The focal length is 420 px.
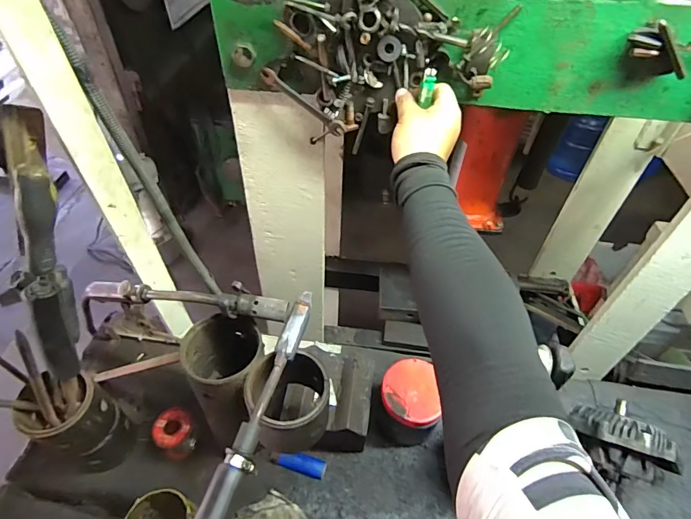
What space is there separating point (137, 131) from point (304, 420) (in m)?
1.787

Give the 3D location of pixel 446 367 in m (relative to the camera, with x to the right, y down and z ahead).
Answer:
(0.080, 0.086, 0.333)

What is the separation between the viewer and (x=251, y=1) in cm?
45.1

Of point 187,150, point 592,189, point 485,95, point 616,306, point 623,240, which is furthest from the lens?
point 187,150

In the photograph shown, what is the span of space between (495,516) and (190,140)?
215.1 cm

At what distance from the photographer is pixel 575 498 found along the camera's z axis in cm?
24.1

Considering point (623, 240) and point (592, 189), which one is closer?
point (592, 189)

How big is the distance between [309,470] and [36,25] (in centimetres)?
58.1

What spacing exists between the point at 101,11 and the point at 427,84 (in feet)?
5.078

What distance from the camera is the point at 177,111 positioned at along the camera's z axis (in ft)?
6.557

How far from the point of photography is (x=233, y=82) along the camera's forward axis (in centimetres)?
52.1

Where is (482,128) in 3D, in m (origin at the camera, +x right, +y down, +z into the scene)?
(0.217, -0.207, 0.663)

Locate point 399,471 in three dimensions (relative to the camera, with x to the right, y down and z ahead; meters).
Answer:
(0.077, 0.304, 0.601)

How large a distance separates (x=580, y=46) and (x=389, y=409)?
0.484m

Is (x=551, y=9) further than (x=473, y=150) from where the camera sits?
No

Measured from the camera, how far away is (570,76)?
1.567 ft

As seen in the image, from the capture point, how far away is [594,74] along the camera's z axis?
0.473 m

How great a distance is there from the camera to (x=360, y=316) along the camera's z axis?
1536mm

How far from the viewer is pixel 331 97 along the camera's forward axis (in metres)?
0.491

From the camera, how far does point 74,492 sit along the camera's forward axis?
582 mm

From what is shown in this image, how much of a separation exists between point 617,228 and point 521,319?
1.665m

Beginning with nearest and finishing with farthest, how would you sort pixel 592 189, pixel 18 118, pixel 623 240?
pixel 18 118
pixel 592 189
pixel 623 240
